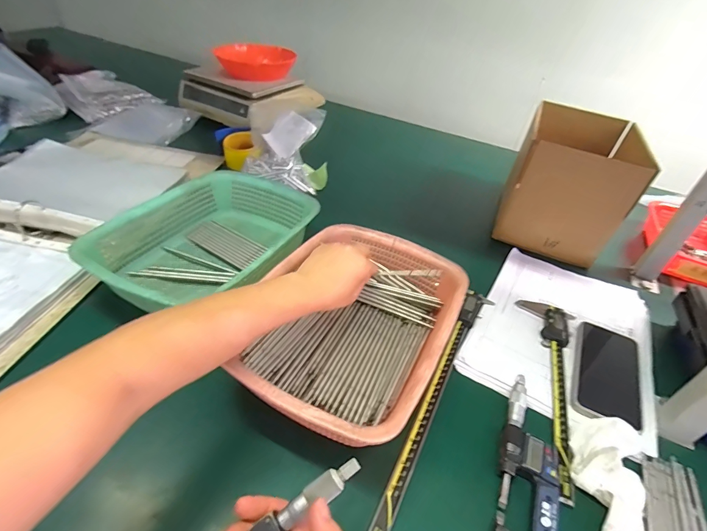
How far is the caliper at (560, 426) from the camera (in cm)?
46.7
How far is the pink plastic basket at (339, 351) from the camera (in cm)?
45.8
